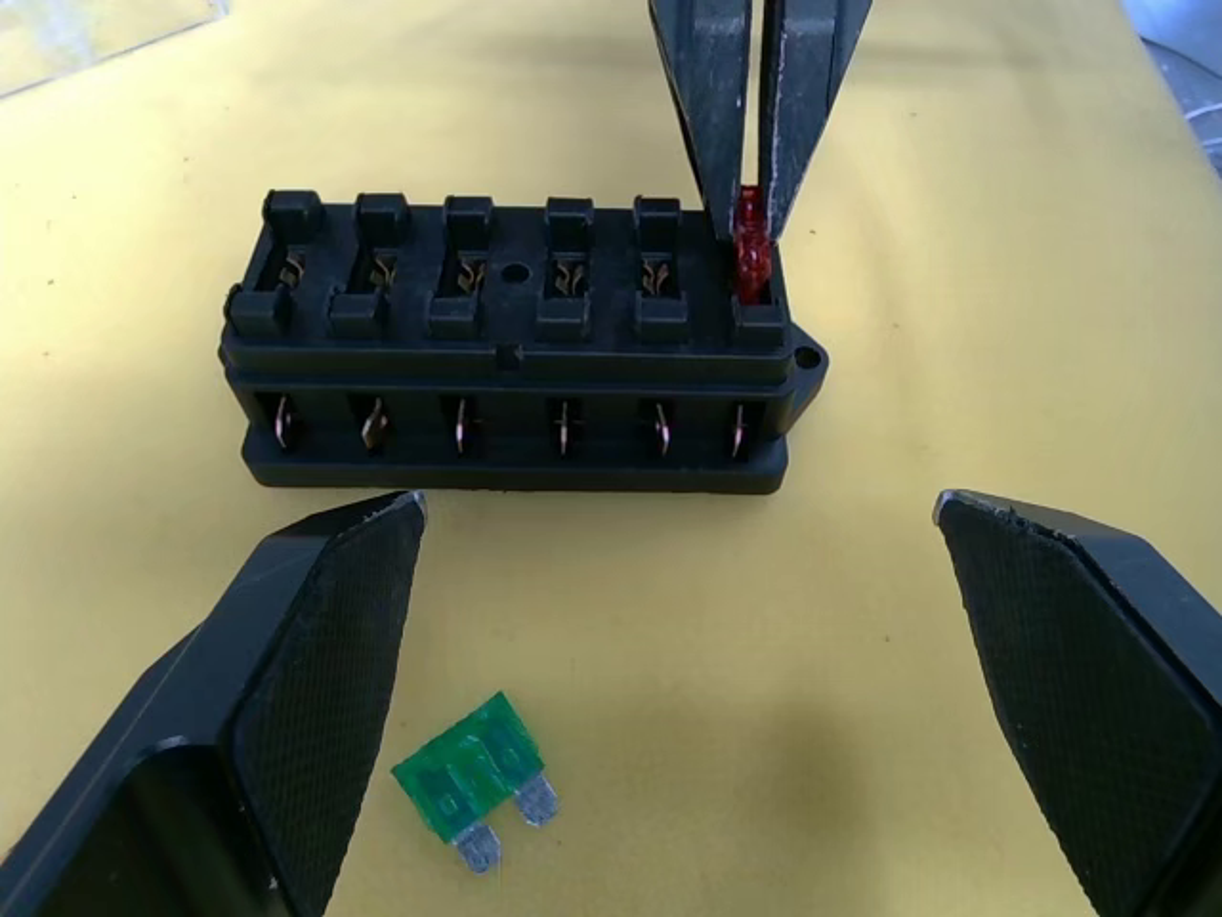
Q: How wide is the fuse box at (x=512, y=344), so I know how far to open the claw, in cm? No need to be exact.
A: 5
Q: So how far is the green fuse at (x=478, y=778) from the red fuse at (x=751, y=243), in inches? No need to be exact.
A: 4
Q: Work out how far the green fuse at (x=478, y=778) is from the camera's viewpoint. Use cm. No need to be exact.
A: 10
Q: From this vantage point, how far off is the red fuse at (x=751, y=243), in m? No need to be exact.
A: 0.12
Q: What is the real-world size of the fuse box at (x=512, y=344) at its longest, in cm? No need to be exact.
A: 10
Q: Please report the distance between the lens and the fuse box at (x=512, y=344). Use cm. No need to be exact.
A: 12
